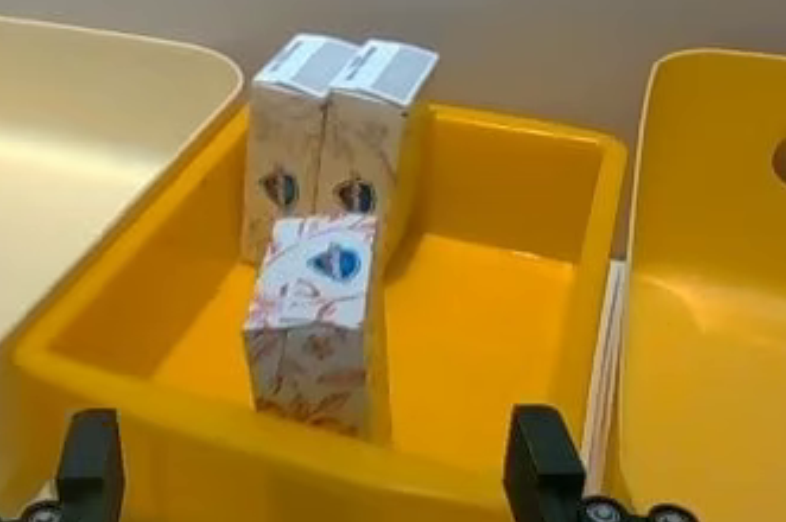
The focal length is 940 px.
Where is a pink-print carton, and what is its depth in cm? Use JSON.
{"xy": [314, 335], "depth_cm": 26.7}
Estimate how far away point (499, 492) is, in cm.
25.7
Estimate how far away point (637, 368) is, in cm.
40.9
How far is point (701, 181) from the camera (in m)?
0.425
